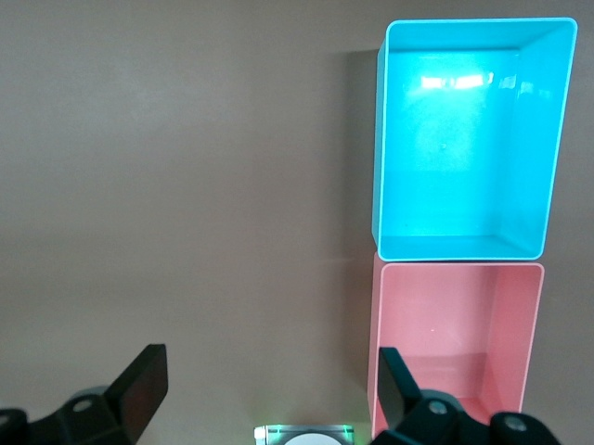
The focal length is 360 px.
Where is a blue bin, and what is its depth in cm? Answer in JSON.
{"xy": [473, 90], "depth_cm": 55.8}
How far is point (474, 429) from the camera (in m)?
0.101
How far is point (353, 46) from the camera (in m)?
0.546
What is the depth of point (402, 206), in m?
0.604
